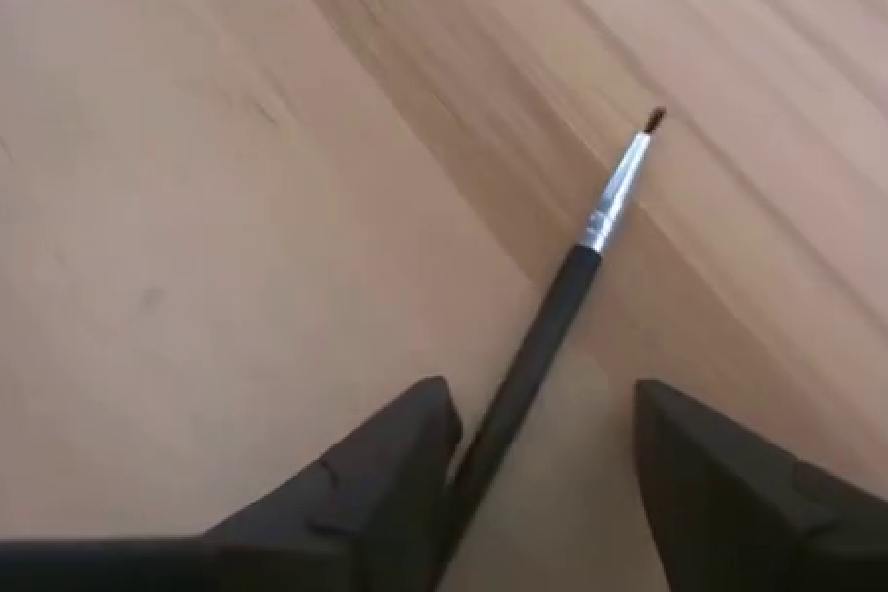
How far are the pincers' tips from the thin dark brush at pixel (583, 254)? 2.7 cm.
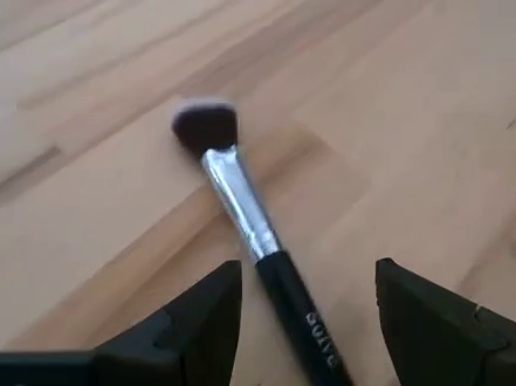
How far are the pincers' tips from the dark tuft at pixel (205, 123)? 7.5 cm.
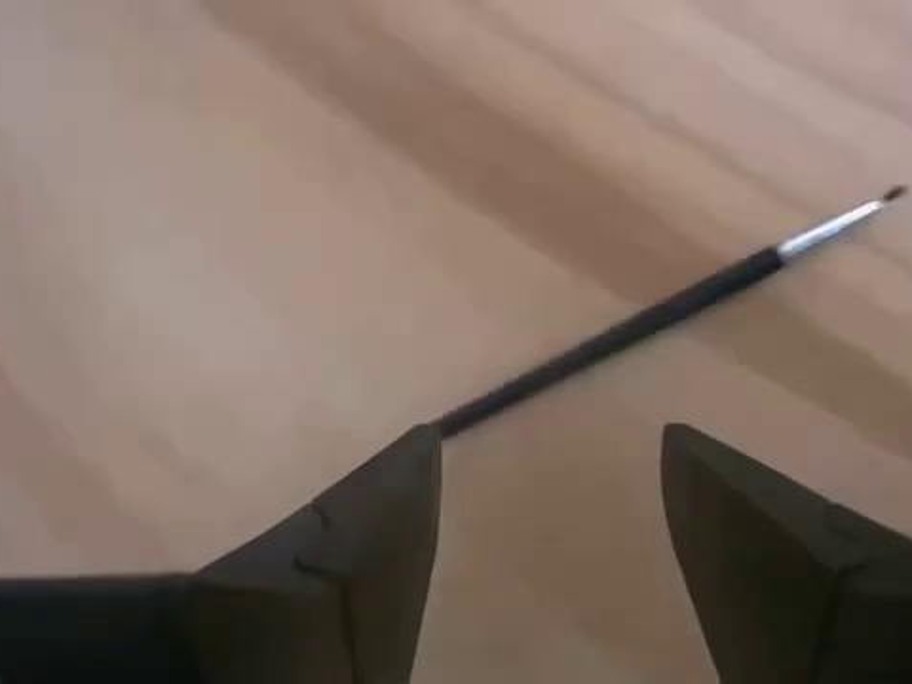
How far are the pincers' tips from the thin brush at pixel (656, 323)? 5.7 cm.
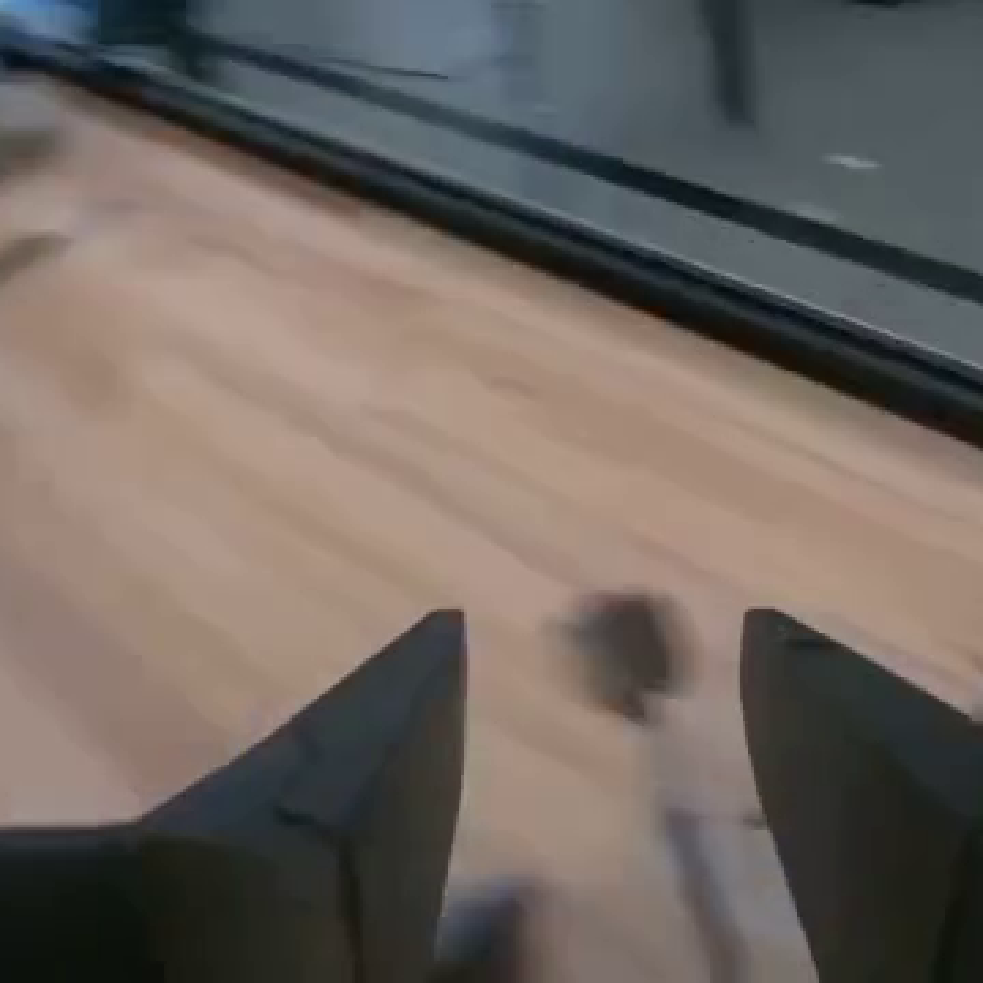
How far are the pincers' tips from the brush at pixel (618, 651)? 20.0 cm.
